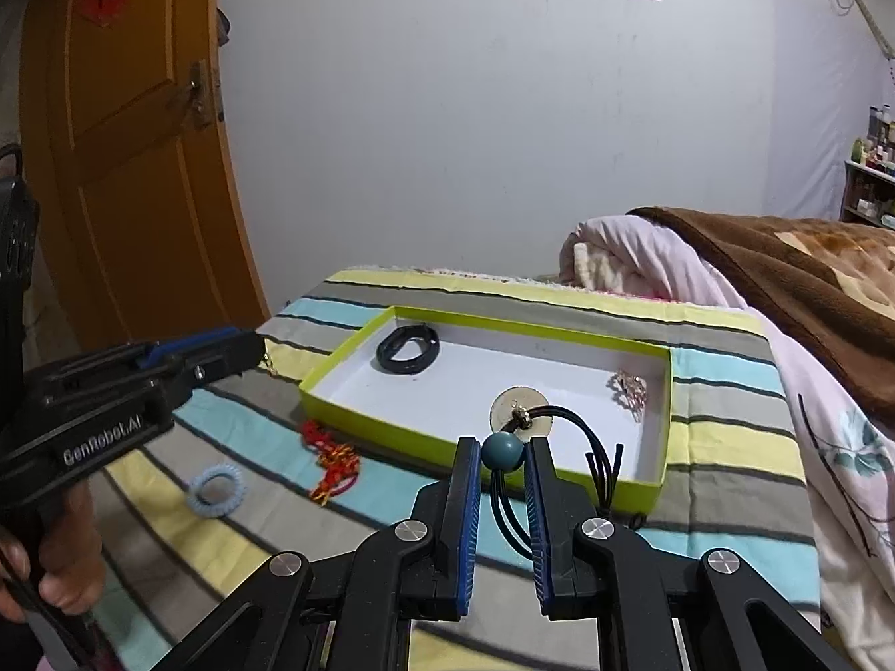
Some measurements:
**Question:** Applying a synthetic depth-of-field filter focused right near the lens, which would lose more detail, the teal bead at 503,452 or the black wristband?
**Answer:** the black wristband

**Question:** If a banner gradually covered the image from the top down, which of the teal bead at 503,452 or the black wristband would be hidden first?
**Answer:** the black wristband

**Question:** A laser rangefinder at the camera fires one pulse that strikes both the black wristband and the teal bead at 503,452. Does the reflection off the black wristband come back later?
**Answer:** yes

